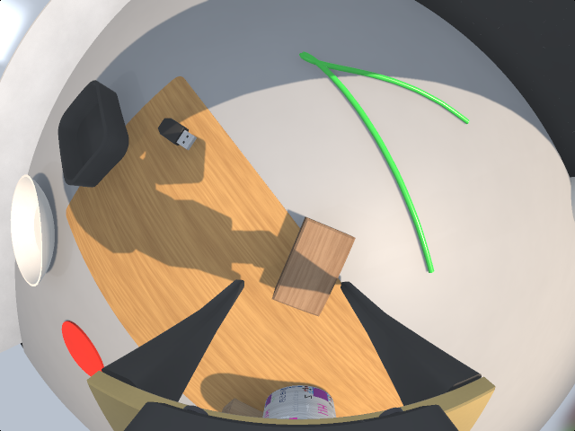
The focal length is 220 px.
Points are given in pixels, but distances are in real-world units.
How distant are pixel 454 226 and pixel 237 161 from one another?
18.7 cm

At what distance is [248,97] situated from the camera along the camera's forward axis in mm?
160

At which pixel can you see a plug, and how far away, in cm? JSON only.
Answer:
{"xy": [176, 133], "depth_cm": 15.3}

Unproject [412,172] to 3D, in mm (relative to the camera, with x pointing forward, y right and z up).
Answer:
(156, 99, 34)

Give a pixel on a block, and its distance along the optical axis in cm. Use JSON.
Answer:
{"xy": [313, 267], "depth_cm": 13.4}

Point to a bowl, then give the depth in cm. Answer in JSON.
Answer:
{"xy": [45, 230], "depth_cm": 14.0}

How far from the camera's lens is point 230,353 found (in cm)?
16.4

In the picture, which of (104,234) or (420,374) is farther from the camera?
(104,234)

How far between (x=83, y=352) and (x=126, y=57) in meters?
0.386

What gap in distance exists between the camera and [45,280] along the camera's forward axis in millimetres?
178

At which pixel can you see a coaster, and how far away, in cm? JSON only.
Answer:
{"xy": [81, 348], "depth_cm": 17.3}

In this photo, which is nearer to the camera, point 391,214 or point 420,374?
point 420,374

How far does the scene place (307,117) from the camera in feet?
0.519

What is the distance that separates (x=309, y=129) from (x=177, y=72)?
13.9 cm

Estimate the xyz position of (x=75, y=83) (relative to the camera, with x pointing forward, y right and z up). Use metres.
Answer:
(0.169, -0.294, 0.183)

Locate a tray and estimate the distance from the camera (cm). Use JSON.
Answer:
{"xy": [89, 136], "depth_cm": 16.4}

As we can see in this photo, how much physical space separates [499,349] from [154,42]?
553 millimetres

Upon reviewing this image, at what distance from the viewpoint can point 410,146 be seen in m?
0.155

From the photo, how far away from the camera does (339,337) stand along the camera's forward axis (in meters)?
0.160

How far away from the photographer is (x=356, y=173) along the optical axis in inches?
6.21

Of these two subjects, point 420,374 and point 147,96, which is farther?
point 147,96

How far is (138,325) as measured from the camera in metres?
0.168
